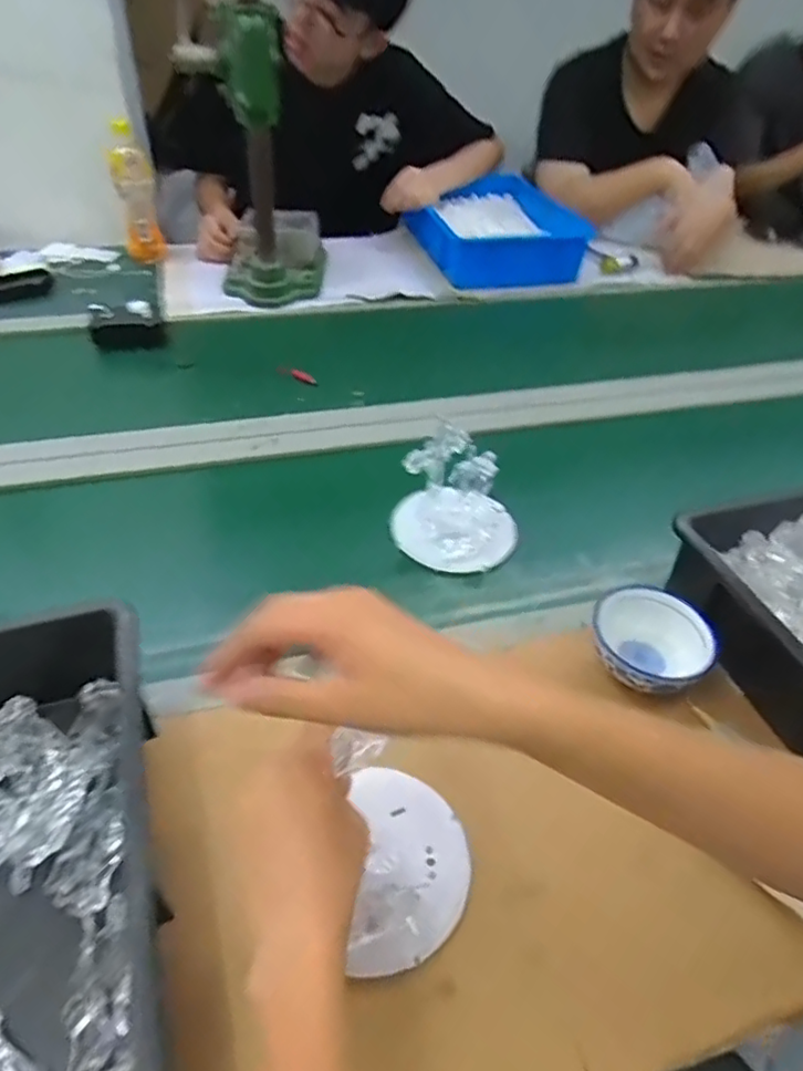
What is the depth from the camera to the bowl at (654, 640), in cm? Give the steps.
Edges: (594, 639), (715, 639)
Actual size across the line of sight ≈ 10.4 cm
Size in pixels = 715 − 594 = 121 px
Focal length ≈ 660 px
Distance from the camera = focal length × actual size / size in pixels = 660 × 10.4 / 121 = 56.7 cm
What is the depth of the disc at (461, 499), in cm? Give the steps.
Edges: (449, 424), (450, 575)
Actual size across the line of sight ≈ 15.8 cm
Size in pixels = √((450 − 449)² + (575 − 424)²) = 151 px
Distance from the camera = focal length × actual size / size in pixels = 660 × 15.8 / 151 = 69.1 cm
